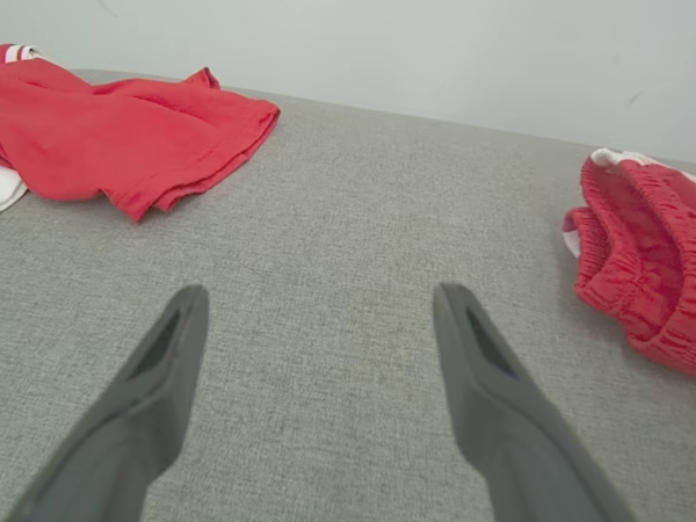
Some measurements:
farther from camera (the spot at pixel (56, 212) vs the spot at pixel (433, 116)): The spot at pixel (433, 116).
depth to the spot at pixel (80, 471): 6 cm.
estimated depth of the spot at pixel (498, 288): 28 cm.
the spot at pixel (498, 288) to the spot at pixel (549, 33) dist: 42 cm.
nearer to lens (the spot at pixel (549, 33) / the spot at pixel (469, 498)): The spot at pixel (469, 498).
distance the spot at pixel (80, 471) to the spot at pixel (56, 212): 26 cm.
